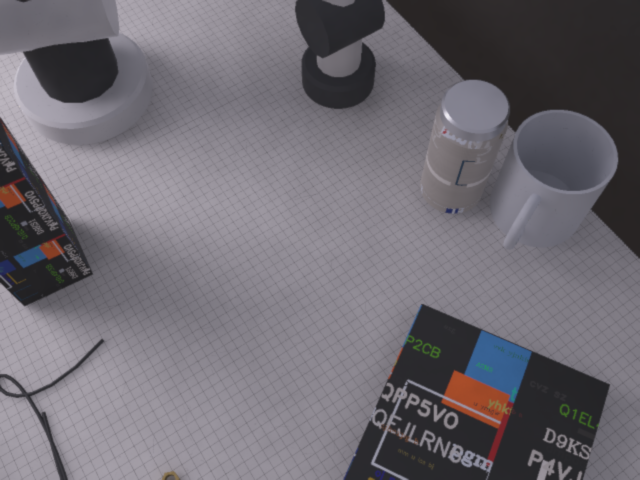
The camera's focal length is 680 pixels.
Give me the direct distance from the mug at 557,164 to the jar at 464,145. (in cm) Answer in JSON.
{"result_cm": 15.0}

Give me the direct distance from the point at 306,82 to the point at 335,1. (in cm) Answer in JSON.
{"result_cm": 10.9}

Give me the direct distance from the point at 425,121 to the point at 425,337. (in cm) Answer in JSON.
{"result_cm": 25.1}

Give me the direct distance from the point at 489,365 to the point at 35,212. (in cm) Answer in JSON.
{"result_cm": 38.6}

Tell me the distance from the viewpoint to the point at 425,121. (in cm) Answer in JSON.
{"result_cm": 71.8}

